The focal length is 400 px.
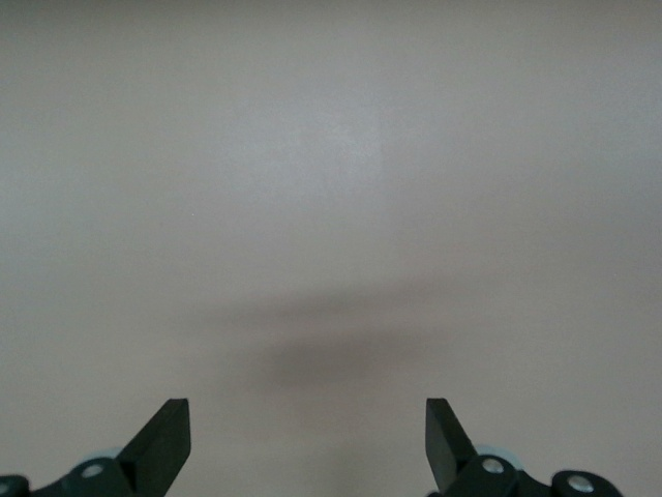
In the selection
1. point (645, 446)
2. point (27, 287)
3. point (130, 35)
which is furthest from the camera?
point (645, 446)

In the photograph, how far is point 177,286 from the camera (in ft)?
1.858

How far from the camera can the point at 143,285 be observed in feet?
1.855

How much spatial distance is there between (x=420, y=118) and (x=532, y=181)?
0.180 m

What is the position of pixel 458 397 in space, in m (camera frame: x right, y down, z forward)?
(0.184, 0.213, 0.591)

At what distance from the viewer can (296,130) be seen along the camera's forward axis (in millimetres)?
543

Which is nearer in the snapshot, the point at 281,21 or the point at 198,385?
the point at 281,21

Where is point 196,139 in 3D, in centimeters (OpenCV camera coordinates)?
(-18.8, -15.4, 54.3)

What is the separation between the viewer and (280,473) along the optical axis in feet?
1.973

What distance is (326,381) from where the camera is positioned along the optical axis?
0.586m

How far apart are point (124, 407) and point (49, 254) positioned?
24.5 cm

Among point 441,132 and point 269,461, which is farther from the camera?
point 269,461

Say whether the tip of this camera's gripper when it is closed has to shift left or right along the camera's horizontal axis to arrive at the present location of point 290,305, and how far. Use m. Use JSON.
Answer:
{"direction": "left", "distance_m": 0.052}

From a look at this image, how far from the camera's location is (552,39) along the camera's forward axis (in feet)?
1.751

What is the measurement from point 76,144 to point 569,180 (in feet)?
2.238

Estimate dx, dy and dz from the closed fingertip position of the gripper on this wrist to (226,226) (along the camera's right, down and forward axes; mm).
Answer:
(-140, -99, 393)

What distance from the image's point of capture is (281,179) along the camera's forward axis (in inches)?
21.69

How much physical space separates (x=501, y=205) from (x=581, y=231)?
0.405ft

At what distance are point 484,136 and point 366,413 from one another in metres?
0.430

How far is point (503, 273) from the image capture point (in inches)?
22.46

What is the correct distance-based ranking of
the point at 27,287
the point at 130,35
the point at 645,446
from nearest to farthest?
1. the point at 130,35
2. the point at 27,287
3. the point at 645,446

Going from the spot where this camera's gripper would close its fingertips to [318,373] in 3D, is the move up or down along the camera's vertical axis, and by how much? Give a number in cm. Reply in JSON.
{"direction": "down", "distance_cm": 11.3}

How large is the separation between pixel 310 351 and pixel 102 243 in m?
0.330

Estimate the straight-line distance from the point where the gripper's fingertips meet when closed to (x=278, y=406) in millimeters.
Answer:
461

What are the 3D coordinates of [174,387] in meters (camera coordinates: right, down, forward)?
(-0.234, 0.197, 0.584)

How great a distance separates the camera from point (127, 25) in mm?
524
